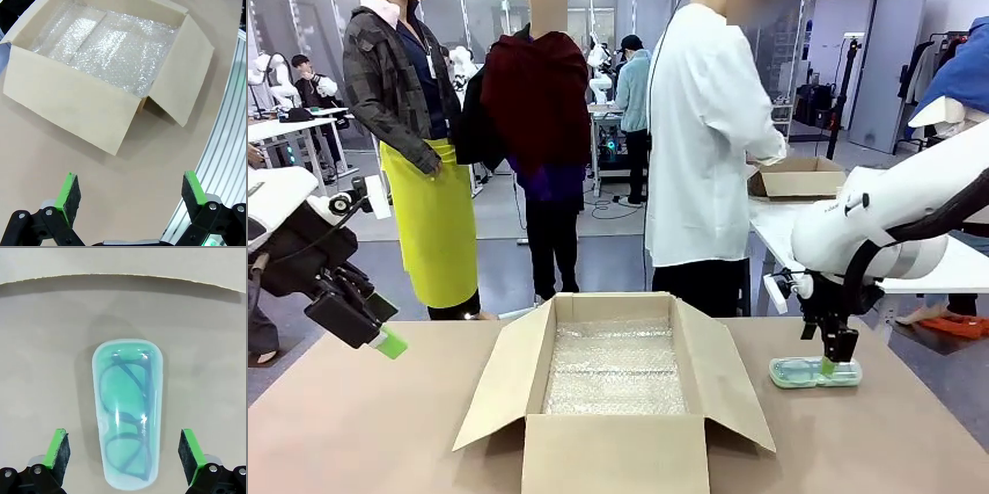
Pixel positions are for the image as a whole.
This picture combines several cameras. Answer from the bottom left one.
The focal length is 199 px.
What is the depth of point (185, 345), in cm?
19.1
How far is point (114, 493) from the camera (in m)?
0.245
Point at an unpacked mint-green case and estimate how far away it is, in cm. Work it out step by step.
Pixel: (125, 407)
Endpoints: (96, 414), (160, 414)
Apparent size = 160 - 96 = 64 px
Real size ≈ 6.7 cm
Distance = focal length × real size / apparent size = 199 × 6.7 / 64 = 20.8 cm
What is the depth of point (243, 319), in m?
0.191
